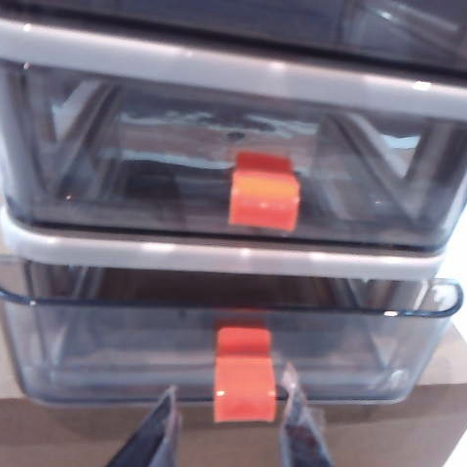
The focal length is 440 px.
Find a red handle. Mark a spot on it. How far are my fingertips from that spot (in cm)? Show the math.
Where the fingertips would meet: at (231, 411), depth ≈ 9.5 cm
Red handle: at (244, 388), depth ≈ 12.1 cm
Ahead = object depth - fingertip depth = 12.1 - 9.5 = 2.6 cm
Right of the fingertips ≈ 0.1 cm
Down from the fingertips ≈ 0.4 cm
Straight-line distance = sqrt(ahead^2 + right^2 + down^2) = sqrt(2.6^2 + 0.1^2 + 0.4^2) = 2.6 cm
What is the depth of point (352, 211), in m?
0.131
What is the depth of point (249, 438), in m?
0.168
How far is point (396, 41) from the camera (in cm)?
10.5
